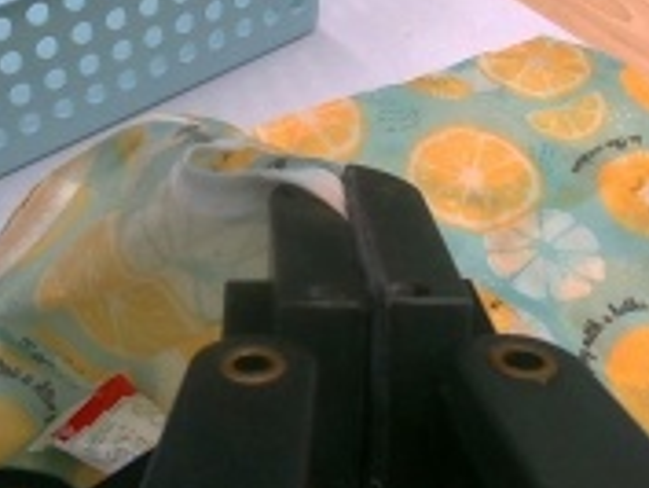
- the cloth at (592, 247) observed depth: 11.5in
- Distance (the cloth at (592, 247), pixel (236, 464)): 10.0in
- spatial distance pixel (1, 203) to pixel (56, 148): 1.3in
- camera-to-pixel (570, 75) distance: 13.6in
